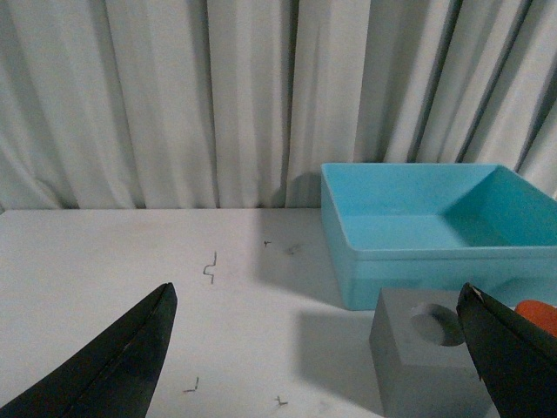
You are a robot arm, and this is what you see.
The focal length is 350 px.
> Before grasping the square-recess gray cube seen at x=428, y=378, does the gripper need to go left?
no
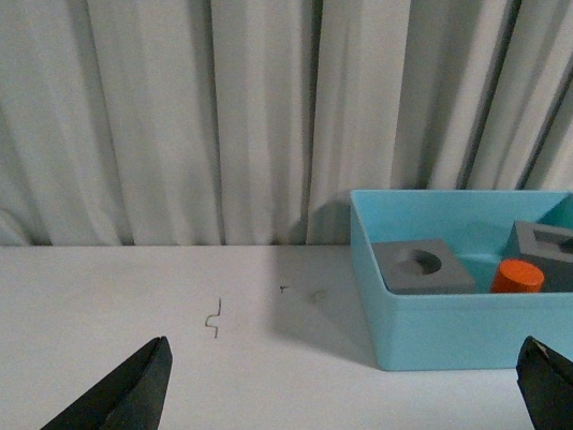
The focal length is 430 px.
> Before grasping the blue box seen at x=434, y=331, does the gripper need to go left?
no
